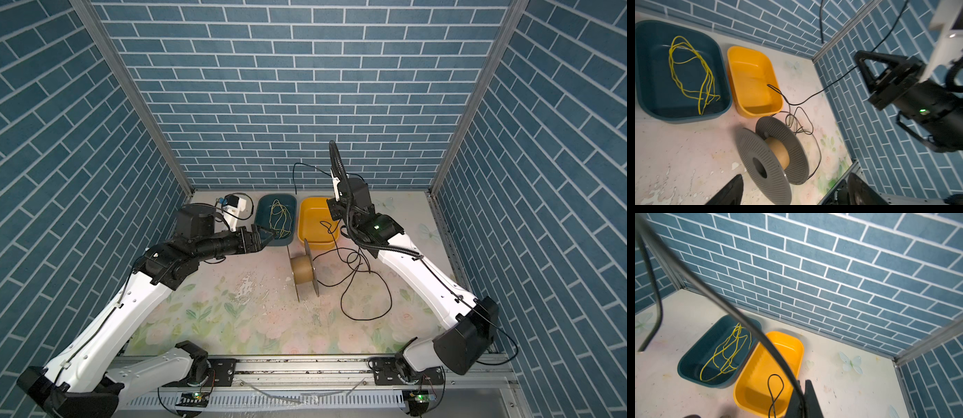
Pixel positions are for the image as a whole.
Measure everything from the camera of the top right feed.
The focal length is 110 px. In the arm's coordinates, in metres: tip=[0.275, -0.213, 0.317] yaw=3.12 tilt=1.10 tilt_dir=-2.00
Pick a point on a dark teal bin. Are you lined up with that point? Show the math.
Dark teal bin: at (688, 120)
Where the gripper would land, going straight down: (721, 179)
Offset right in the picture ≈ -0.104 m
Offset up in the picture ≈ 0.111 m
Picture right, in the arm's axes = (cos(yaw), sin(yaw)) = (cos(3.12), sin(3.12)) = (-1.000, 0.022)
Picture up, in the arm's axes = (-sin(yaw), cos(yaw)) = (-0.022, -1.000)
Move = offset right × picture right + offset up × picture up = -0.104 × (-1.000, 0.022) + 0.111 × (-0.022, -1.000) = (0.102, -0.113) m
Target = tip + move = (0.275, -0.213) + (0.102, -0.113) = (0.377, -0.326) m
Length of the move = √(0.102² + (-0.113)²) = 0.152 m
Lined up (within 0.02 m)? 0.152 ≥ 0.02, so no
